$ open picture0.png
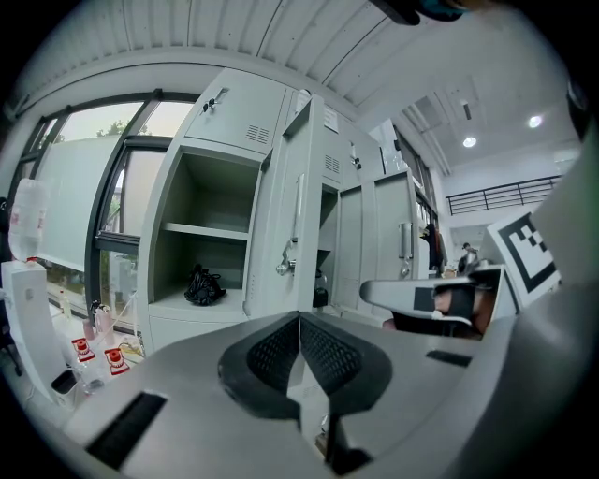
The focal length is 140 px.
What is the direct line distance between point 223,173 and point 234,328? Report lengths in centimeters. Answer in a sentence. In the real scene, point 223,173 and point 234,328 are separated by 50.5 centimetres, point to point.
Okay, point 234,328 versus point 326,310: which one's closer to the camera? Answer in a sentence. Weighing point 234,328 against point 326,310 for camera distance, the nearer is point 234,328.
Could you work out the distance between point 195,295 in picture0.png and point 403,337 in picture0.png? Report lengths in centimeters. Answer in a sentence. In the real scene, point 195,295 in picture0.png and point 403,337 in picture0.png are separated by 42.7 centimetres, point to point.
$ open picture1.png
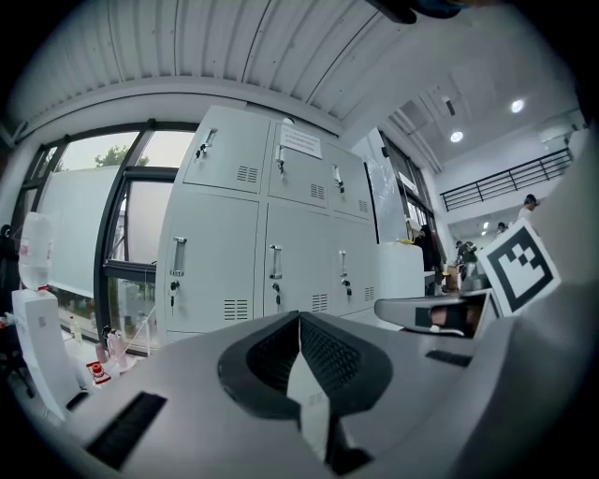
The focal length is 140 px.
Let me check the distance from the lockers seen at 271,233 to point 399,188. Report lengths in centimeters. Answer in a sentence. The lockers seen at 271,233 and point 399,188 are 315.9 centimetres apart.
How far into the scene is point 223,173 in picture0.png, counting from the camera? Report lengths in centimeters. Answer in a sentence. Point 223,173 in picture0.png sits 42.9 centimetres from the camera.
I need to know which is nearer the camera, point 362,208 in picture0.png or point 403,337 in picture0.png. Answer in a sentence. Of point 403,337 in picture0.png and point 362,208 in picture0.png, the one nearer the lens is point 403,337 in picture0.png.
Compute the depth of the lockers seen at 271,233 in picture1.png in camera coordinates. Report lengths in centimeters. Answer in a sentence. The camera is separated from the lockers seen at 271,233 in picture1.png by 46.7 centimetres.
